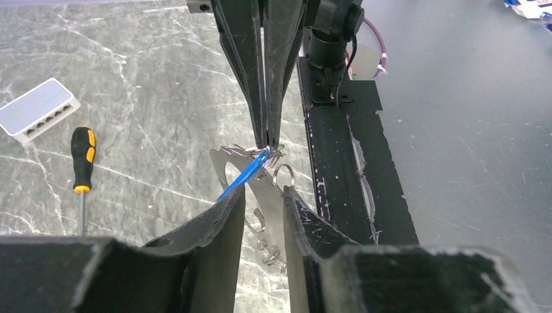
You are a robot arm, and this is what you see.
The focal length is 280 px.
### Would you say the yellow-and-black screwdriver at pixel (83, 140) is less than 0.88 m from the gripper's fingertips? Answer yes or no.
yes

